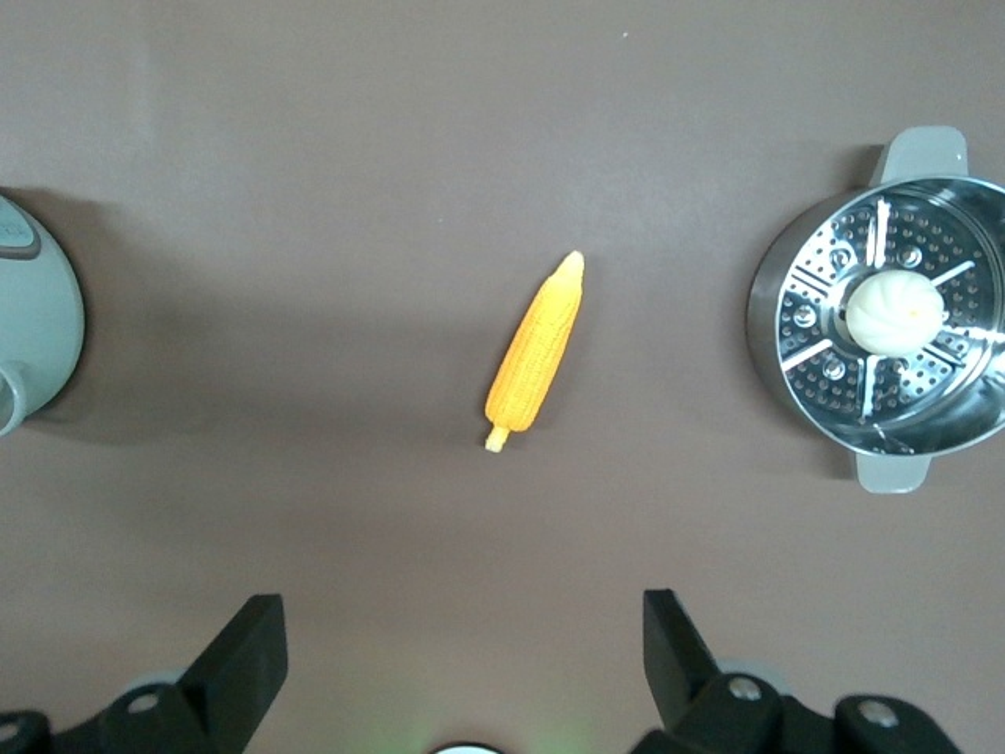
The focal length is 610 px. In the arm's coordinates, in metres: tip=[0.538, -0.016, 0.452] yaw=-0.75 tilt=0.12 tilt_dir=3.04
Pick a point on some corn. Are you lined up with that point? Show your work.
Corn: at (536, 352)
Going straight down, the gripper lands at: (532, 360)
Offset right in the image ~ 0.004 m
Offset up in the image ~ 0.008 m
Image right, in the arm's axes = (cos(yaw), sin(yaw)) = (cos(-0.75), sin(-0.75)) = (0.732, -0.682)
Image up, in the arm's axes = (-sin(yaw), cos(yaw)) = (0.682, 0.732)
Move = offset right * image right + offset up * image up = 0.004 * (0.732, -0.682) + 0.008 * (0.682, 0.732) = (0.008, 0.003) m
Target = tip + move = (0.538, -0.016) + (0.008, 0.003) = (0.546, -0.013) m
Distance to move = sqrt(0.008**2 + 0.003**2) = 0.009 m
Lined up (within 0.02 m)? 0.009 < 0.02, so yes
